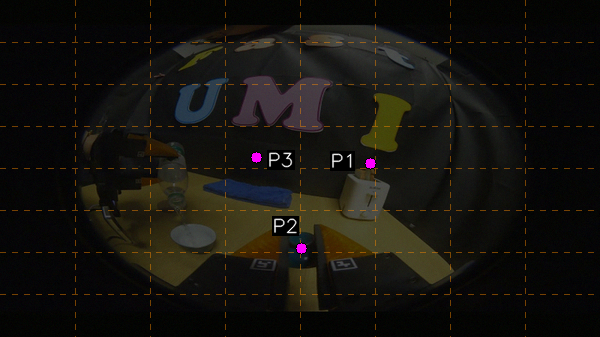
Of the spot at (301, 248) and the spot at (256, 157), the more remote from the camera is the spot at (256, 157).
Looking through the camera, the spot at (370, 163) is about 62 cm away.
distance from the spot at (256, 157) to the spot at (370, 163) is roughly 52 cm
